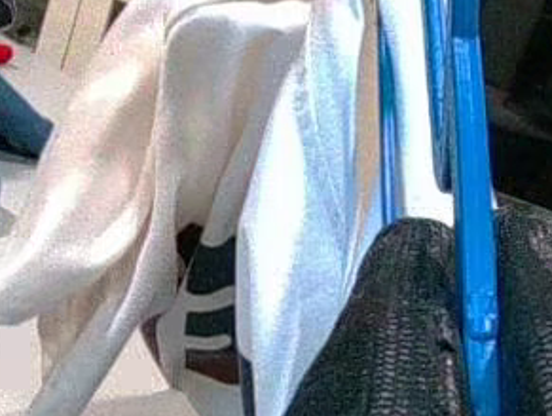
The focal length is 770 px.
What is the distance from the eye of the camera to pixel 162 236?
281mm

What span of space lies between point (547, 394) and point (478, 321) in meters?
0.010

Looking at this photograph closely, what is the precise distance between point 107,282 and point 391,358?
247 mm

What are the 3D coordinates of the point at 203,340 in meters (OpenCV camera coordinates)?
(-0.028, 0.053, 0.314)

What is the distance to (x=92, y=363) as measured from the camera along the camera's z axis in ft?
1.031

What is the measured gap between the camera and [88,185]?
0.954 ft

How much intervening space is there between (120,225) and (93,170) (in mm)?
22

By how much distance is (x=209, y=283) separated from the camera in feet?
0.965

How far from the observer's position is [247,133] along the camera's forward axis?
255mm

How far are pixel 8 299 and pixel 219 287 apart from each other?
7.4cm

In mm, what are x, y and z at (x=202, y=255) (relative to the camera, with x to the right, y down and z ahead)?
(-27, 17, 290)

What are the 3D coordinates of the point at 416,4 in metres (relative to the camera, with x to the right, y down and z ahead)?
(0.024, -0.036, 0.130)

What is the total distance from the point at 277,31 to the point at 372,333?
7.45 inches

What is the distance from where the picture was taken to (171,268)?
0.948 ft

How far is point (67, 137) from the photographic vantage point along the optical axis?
297 millimetres

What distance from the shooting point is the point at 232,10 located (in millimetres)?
246

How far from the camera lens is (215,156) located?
26.4 cm

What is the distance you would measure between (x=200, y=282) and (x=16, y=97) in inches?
21.24
